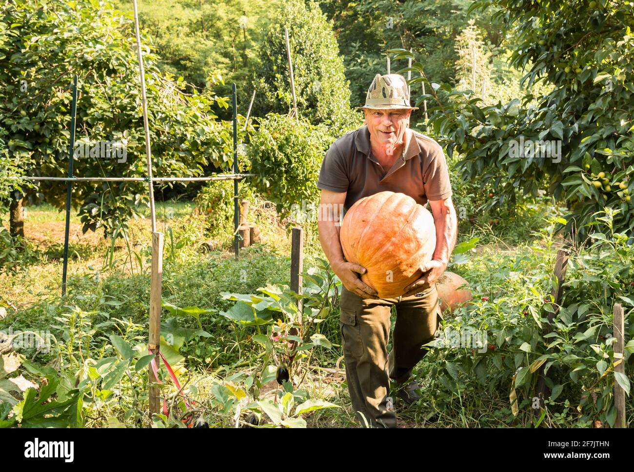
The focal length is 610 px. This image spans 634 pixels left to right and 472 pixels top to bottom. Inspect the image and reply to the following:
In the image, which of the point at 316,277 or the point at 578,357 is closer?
the point at 578,357

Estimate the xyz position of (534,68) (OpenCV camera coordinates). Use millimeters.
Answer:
(1450, -1113, 4066)

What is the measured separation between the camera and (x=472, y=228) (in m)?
8.06

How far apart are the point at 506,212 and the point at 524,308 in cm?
571

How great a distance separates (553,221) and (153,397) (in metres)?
2.00

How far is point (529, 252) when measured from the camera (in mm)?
5809

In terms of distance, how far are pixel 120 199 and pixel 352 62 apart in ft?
42.0

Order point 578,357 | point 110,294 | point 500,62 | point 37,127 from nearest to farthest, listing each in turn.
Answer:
1. point 578,357
2. point 110,294
3. point 37,127
4. point 500,62

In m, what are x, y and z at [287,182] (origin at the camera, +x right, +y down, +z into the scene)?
(-0.33, -0.61, 7.02)

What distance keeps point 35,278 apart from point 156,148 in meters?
1.74

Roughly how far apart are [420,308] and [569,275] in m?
0.71

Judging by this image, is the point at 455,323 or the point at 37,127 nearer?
the point at 455,323

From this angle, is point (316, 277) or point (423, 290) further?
point (316, 277)

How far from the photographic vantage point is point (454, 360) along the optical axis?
2.97m

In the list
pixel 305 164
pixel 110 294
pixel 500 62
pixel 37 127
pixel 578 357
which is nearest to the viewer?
pixel 578 357

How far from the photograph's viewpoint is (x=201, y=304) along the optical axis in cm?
417

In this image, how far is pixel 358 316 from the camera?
2.79m

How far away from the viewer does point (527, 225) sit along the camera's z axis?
26.2ft

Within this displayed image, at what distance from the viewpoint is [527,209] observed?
8.34 metres

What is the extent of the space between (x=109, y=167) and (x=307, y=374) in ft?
12.1

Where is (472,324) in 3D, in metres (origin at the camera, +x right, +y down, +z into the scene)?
(0.74, 0.42, 2.88)

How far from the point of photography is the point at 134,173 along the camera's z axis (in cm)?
618
